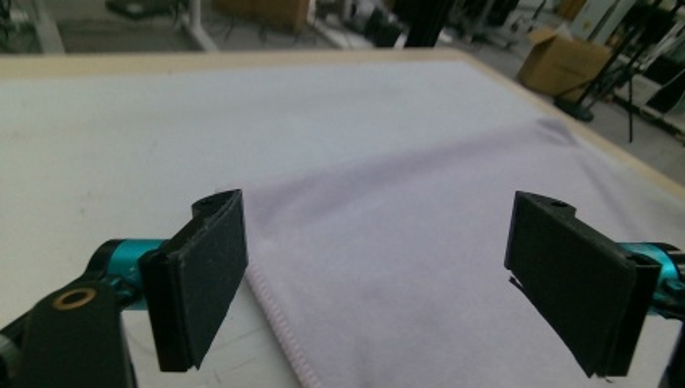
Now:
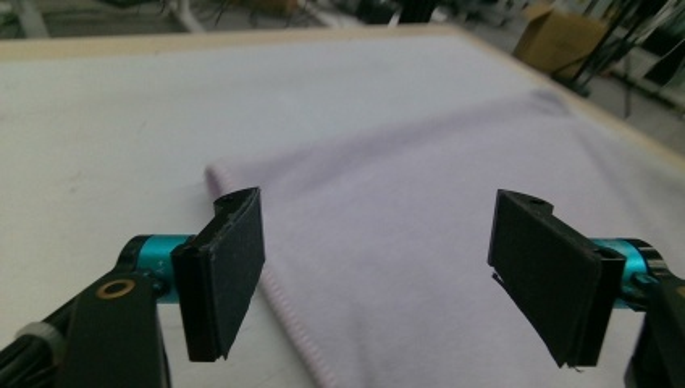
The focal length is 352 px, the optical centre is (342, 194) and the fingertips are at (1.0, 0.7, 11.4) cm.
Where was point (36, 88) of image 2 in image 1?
[51, 106]
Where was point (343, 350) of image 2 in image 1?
[347, 386]
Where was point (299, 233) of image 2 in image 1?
[306, 262]
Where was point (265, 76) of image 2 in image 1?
[275, 99]
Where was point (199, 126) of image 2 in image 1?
[209, 149]
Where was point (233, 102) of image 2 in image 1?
[243, 125]
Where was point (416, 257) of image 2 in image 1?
[422, 290]
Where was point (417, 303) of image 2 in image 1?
[423, 338]
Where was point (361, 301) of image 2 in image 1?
[365, 334]
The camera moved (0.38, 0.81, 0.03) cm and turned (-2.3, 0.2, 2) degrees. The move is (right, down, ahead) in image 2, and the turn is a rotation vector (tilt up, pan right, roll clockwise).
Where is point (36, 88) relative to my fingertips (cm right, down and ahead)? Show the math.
Same point in image 1: (51, 106)
Lens distortion: small
Without the rotation = (51, 106) rotated by (2.3, -0.2, -2) degrees = (43, 101)
Parallax in y = 101 − 88 = 13 px
Pixels from centre = 101 − 194 = -93 px
Depth = (focal length × move down − pixels from centre × move ahead) ÷ parallax = (352 × 0.81 − (-93) × 0.03) ÷ 13 = (285.12 − (-2.79)) ÷ 13 = 287.91 ÷ 13 = 22.1 cm
Right of the camera ≈ -19.4 cm
Down from the camera ≈ -6.8 cm
Offset = (right, down, depth) − fingertips = (-19.4, -6.8, 22.1) − (1.0, 0.7, 11.4) = (-20.4, -7.5, 10.7) cm
Between the fingers? no
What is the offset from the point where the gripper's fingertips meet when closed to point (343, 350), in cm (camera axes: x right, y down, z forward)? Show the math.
Same point in image 1: (347, 386)
Lens distortion: small
Without the rotation = (347, 386) rotated by (2.3, -0.2, -2) degrees = (352, 368)
Parallax in y = 368 − 350 = 18 px
Pixels from centre = 368 − 194 = 174 px
Depth = (focal length × move down − pixels from centre × move ahead) ÷ parallax = (352 × 0.81 − 174 × 0.03) ÷ 18 = (285.12 − 5.22) ÷ 18 = 279.9 ÷ 18 = 15.5 cm
Right of the camera = (x − centre x) × depth ÷ focal length = (343 − 342) × 15.5 ÷ 352 = 0.0 cm
Down from the camera = (y − centre y) × depth ÷ focal length = (350 − 194) × 15.5 ÷ 352 = 6.9 cm
Offset = (right, down, depth) − fingertips = (0.0, 6.9, 15.5) − (1.0, 0.7, 11.4) = (-1.0, 6.2, 4.1) cm
Between the fingers? no
